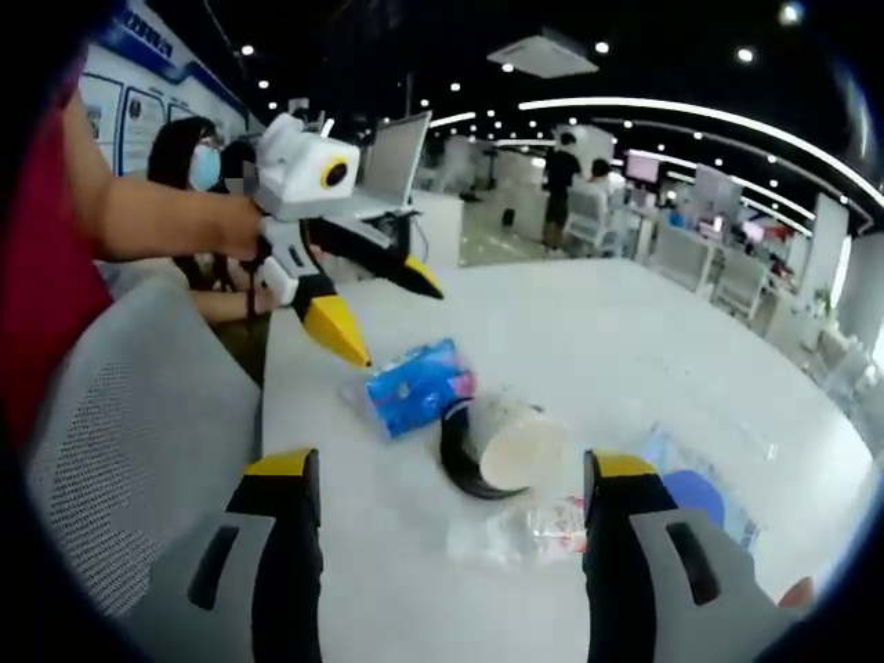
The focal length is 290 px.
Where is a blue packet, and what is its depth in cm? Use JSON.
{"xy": [409, 394], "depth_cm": 30.7}
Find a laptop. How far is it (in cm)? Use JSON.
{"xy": [394, 155], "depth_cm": 67.5}
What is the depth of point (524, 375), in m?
0.373
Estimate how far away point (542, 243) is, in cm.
344.5
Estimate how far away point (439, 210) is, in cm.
196.4
